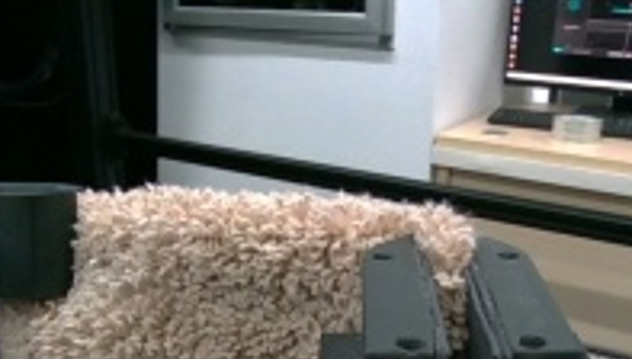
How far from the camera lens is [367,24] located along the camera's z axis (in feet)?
4.911

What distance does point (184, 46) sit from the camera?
1815 mm

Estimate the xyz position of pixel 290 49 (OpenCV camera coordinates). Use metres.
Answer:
(-0.054, -0.292, 1.635)

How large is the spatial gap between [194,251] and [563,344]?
0.286 ft

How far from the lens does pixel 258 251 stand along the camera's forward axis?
0.130 metres

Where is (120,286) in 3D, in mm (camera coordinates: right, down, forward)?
(-43, 24, 156)

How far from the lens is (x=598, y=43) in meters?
1.659

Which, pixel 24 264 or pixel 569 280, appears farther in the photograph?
pixel 569 280

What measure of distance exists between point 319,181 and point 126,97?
54.4 cm

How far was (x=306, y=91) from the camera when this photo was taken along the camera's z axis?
1635 mm

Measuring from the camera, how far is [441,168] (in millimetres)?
1489

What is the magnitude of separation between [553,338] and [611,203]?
1.346m

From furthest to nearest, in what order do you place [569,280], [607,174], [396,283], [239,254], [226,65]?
[226,65]
[569,280]
[607,174]
[239,254]
[396,283]

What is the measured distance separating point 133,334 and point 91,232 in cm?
2.5

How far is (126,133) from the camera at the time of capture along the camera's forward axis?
1587 millimetres

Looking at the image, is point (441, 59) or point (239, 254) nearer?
point (239, 254)

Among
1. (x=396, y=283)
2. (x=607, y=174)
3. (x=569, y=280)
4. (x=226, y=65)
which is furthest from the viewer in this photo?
(x=226, y=65)

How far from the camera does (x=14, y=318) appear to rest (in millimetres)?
166

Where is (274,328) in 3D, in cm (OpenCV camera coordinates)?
(-0.8, 2.8, 13.1)

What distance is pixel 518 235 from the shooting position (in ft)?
4.821

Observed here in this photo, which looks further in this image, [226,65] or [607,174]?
[226,65]

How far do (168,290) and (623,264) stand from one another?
137.8 cm

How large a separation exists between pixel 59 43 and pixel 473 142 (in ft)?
3.009
